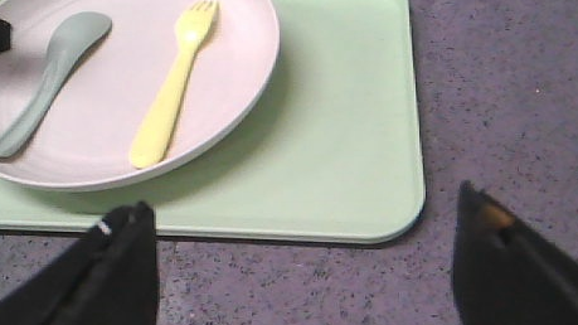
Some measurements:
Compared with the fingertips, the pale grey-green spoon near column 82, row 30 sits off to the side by 0.17 metres left.
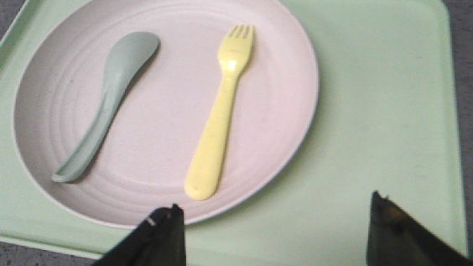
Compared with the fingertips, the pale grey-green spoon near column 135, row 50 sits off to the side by 0.11 metres left.
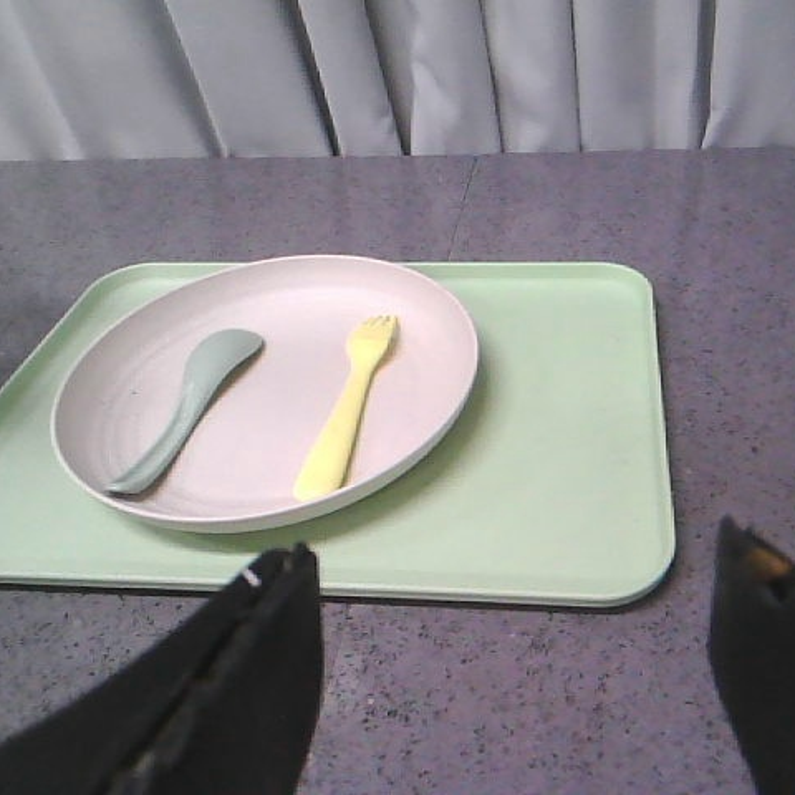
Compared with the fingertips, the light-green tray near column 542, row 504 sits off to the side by 0.02 metres right.
